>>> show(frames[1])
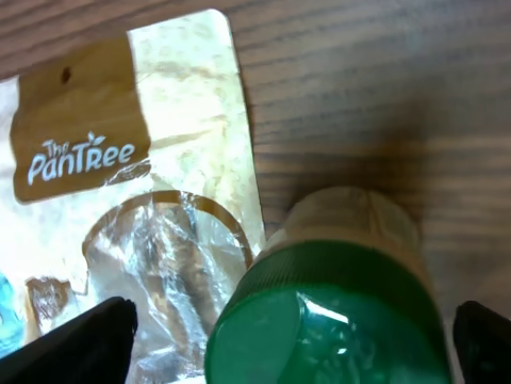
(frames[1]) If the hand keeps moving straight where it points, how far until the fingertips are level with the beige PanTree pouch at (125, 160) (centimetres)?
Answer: About 7.2 centimetres, forward only.
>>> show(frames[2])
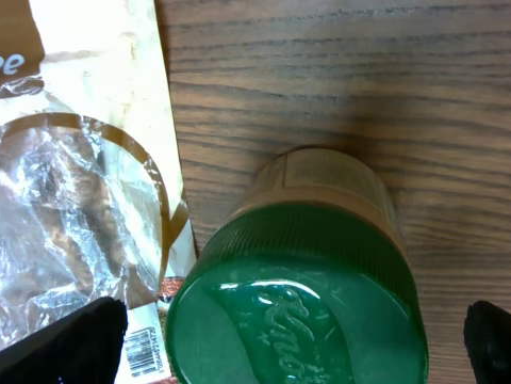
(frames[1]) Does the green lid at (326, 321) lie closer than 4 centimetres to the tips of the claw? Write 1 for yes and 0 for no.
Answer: 1
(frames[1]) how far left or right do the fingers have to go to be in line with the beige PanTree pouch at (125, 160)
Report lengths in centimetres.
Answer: Approximately 7.8 centimetres to the left.
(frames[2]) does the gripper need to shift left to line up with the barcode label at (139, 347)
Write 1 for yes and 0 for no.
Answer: 1
